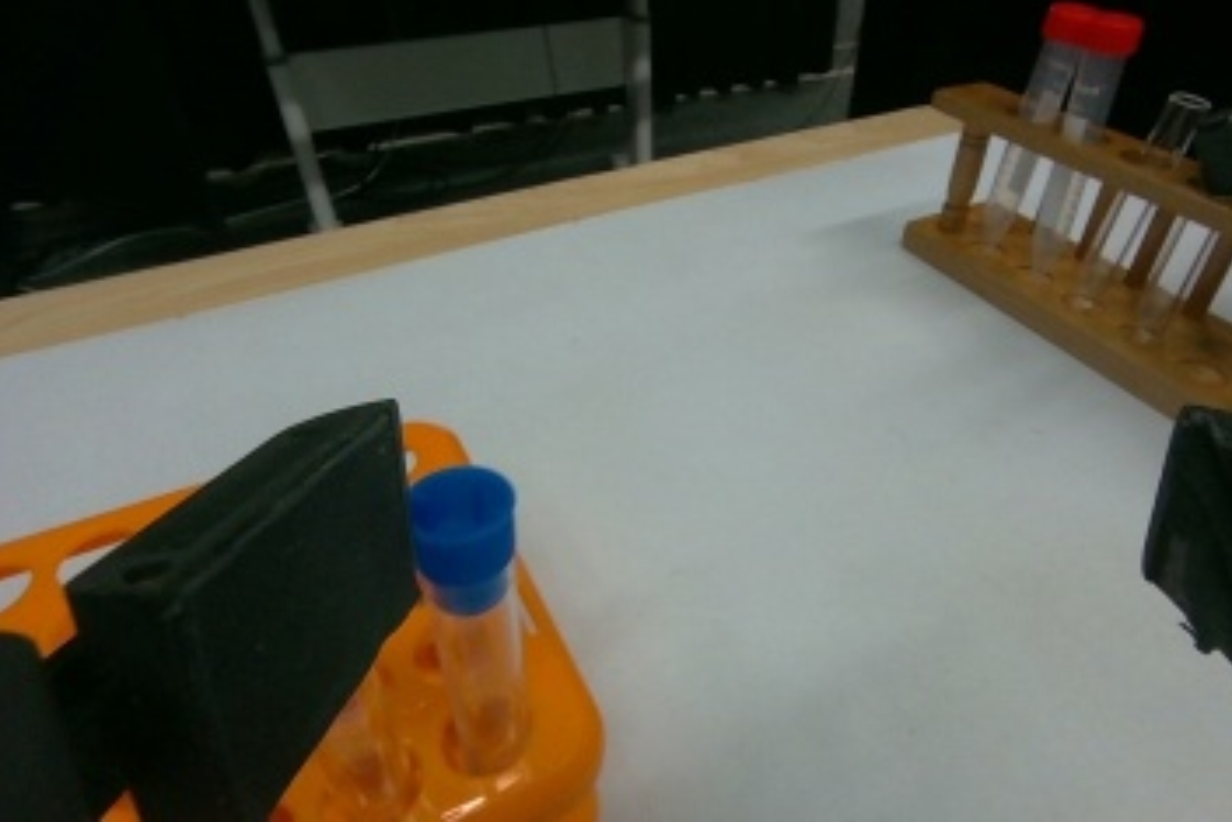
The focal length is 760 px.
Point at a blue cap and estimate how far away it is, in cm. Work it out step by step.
Pixel: (463, 498)
Edges: (462, 466), (462, 613)
Size in pixels = 613 - 466 = 147 px
Physical size ≈ 2.3 cm
Depth = focal length · physical size / size in pixels = 760 · 2.3 / 147 = 11.9 cm
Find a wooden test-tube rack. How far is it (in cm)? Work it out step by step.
Pixel: (1219, 365)
Edges: (1145, 398), (1220, 198)
Size in pixels = √((1220 - 1145)² + (398 - 198)²) = 214 px
Physical size ≈ 8.5 cm
Depth = focal length · physical size / size in pixels = 760 · 8.5 / 214 = 30.2 cm
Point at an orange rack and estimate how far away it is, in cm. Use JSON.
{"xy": [565, 708], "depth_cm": 15.8}
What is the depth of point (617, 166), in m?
1.97
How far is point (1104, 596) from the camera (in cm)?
24.5
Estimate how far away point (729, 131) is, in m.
2.23
